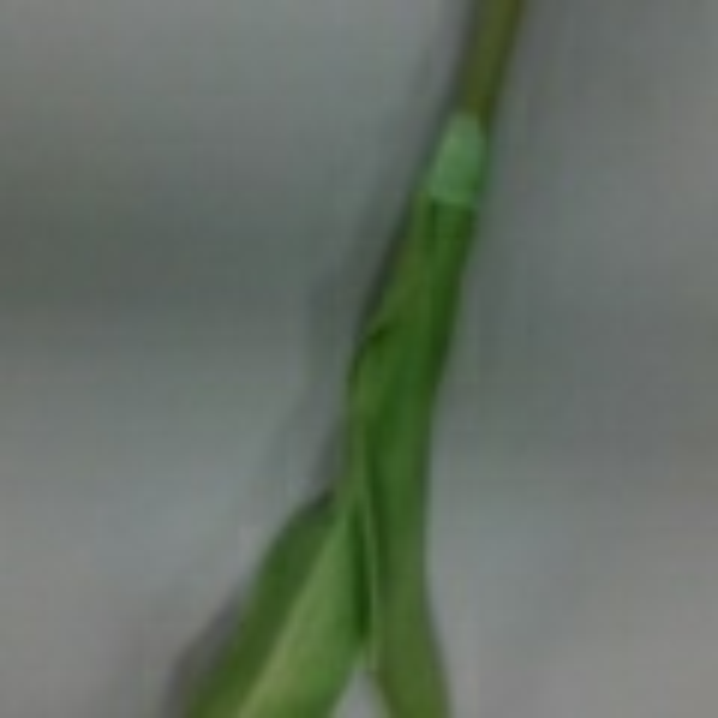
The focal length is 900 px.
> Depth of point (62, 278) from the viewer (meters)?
0.111 m
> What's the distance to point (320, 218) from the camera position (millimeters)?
107 mm
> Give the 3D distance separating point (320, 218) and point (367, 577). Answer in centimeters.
4.5 cm
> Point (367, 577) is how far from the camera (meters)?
0.115 m
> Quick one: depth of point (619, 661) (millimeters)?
141 mm
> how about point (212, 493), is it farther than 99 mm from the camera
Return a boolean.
True
